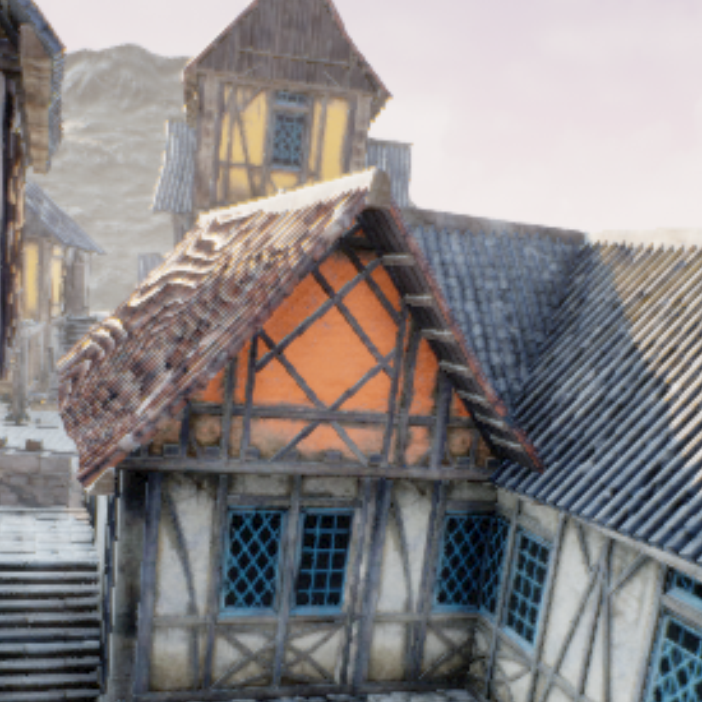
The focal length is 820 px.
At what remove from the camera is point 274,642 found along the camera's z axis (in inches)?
367

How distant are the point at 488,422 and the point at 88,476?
4309mm

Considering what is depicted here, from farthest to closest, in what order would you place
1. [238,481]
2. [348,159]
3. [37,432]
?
[37,432], [348,159], [238,481]

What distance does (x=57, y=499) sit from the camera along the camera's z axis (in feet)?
71.4

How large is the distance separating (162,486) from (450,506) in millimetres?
3524

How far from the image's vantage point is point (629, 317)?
1022 centimetres

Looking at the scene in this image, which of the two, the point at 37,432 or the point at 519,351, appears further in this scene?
the point at 37,432

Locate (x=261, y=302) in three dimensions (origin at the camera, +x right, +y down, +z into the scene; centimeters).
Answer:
(-87, -41, 785)

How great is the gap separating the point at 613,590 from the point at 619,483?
108cm

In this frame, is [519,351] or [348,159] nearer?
[519,351]

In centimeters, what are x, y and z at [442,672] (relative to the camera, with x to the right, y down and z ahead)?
(118, 419, 1018)

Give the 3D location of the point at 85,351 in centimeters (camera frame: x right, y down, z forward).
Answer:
(-459, 7, 1390)

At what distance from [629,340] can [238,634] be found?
5.69 m

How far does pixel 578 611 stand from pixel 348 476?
2791 mm

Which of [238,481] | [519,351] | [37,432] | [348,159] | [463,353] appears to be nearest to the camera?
[463,353]

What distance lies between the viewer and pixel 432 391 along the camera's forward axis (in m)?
9.14

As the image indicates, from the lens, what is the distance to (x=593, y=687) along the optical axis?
8099 mm

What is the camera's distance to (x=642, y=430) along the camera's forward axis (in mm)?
8392

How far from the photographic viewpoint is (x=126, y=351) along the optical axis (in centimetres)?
1170

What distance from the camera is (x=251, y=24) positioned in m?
20.7

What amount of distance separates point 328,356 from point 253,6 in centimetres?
1434

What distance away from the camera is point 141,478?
28.3 ft
